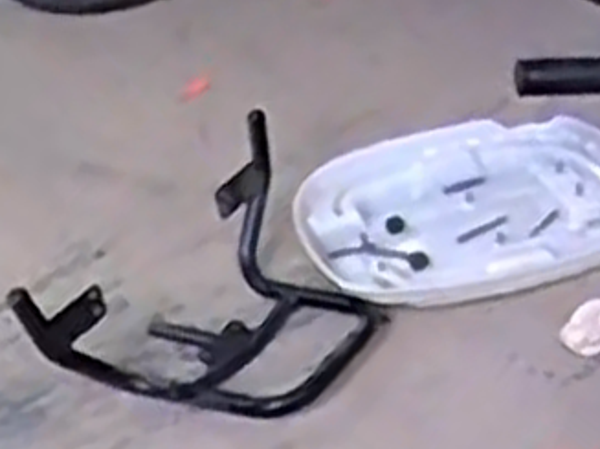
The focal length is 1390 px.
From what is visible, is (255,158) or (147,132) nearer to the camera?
(255,158)

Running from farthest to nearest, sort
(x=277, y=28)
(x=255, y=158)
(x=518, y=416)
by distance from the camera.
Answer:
(x=277, y=28)
(x=255, y=158)
(x=518, y=416)

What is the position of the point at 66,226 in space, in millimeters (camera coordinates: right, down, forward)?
(-238, 2, 1479)

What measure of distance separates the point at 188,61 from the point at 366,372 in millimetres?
608

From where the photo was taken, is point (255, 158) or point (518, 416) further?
point (255, 158)

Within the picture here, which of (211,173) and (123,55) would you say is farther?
(123,55)

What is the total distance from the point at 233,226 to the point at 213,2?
0.419m

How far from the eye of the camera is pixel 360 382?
1.213m

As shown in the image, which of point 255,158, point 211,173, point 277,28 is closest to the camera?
point 255,158

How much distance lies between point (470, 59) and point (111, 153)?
45.3cm

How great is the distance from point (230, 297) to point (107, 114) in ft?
1.388

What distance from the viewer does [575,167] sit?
4.754 ft

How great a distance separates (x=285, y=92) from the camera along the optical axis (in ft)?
5.510

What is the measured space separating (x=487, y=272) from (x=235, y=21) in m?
0.521

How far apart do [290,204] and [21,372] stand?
31.2cm

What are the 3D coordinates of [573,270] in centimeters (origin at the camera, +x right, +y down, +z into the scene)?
(26.6, 4.5, 133.2)

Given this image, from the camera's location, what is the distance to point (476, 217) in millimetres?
1417

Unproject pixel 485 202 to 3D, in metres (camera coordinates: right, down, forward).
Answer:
(0.192, -0.023, 1.429)

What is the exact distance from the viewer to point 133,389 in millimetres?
1246

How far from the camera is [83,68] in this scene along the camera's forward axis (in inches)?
71.57

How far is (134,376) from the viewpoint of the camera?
4.112 ft

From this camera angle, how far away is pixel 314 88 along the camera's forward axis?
1.701m

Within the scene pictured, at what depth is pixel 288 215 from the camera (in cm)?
139.5
